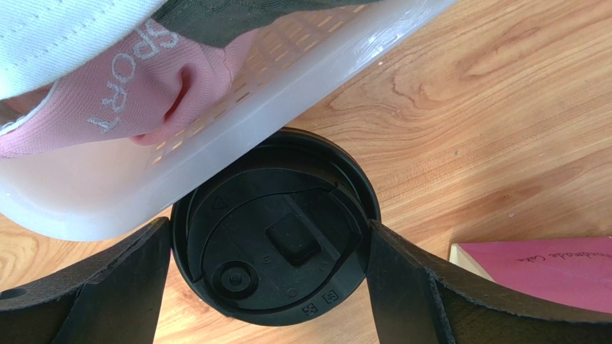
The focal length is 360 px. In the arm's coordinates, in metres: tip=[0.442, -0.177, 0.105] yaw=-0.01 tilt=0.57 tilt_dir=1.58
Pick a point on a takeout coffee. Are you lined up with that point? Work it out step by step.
Takeout coffee: pixel (277, 246)
Spot straight below the gripper: (268, 229)
Gap right in the picture ~ 0.003 m
Gap up in the picture ~ -0.002 m
Picture right, in the arm's axes = (cos(yaw), sin(yaw)) = (cos(-0.01), sin(-0.01)) = (1.000, -0.010)
Picture up, in the arm's axes = (-sin(yaw), cos(yaw)) = (0.010, 1.000)
Move = gap right * picture right + gap up * picture up = 0.003 * (1.000, -0.010) + (-0.002) * (0.010, 1.000) = (0.003, -0.002) m
New position = tip + move = (0.442, -0.177) + (0.003, -0.002) = (0.445, -0.179) m
Distance to move = sqrt(0.003**2 + (-0.002)**2) = 0.004 m
Lined up (within 0.02 m)? 0.004 < 0.02, so yes
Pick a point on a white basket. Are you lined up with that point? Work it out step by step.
White basket: pixel (77, 188)
Spot straight below the gripper: (268, 229)
Gap right in the picture ~ -0.073 m
Gap up in the picture ~ 0.018 m
Picture right, in the arm's axes = (cos(yaw), sin(yaw)) = (cos(-0.01), sin(-0.01)) = (1.000, -0.010)
Picture up, in the arm's axes = (-sin(yaw), cos(yaw)) = (0.010, 1.000)
Move = gap right * picture right + gap up * picture up = -0.073 * (1.000, -0.010) + 0.018 * (0.010, 1.000) = (-0.073, 0.019) m
New position = tip + move = (0.442, -0.177) + (-0.073, 0.019) = (0.369, -0.158) m
Distance to move = sqrt((-0.073)**2 + 0.019**2) = 0.075 m
Lined up (within 0.02 m)? 0.075 >= 0.02, so no
